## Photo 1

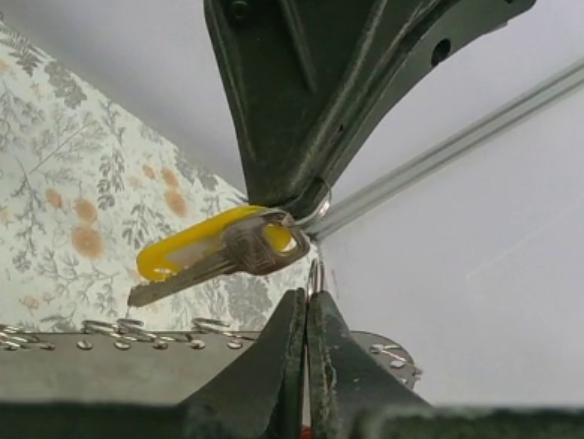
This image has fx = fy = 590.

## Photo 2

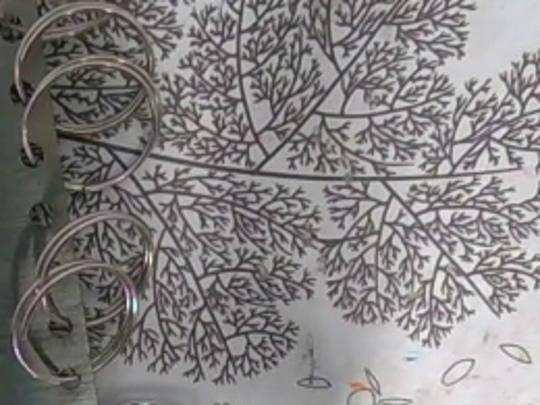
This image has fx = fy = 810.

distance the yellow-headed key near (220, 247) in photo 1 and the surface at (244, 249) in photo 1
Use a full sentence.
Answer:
Measured point to point, the yellow-headed key near (220, 247) in photo 1 and the surface at (244, 249) in photo 1 are 0.6 cm apart.
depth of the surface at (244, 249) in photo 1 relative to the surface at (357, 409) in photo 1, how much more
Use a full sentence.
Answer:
The surface at (244, 249) in photo 1 sits deeper in the scene than the surface at (357, 409) in photo 1, by 7.8 cm.
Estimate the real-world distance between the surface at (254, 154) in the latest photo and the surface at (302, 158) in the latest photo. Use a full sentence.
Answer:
The actual distance between the surface at (254, 154) in the latest photo and the surface at (302, 158) in the latest photo is close to 0.9 cm.
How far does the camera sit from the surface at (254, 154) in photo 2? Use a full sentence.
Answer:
Looking through the camera, the surface at (254, 154) in photo 2 is about 14.9 cm away.
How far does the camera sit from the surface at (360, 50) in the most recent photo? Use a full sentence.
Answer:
The z-distance from the camera to the surface at (360, 50) in the most recent photo is 15.1 cm.
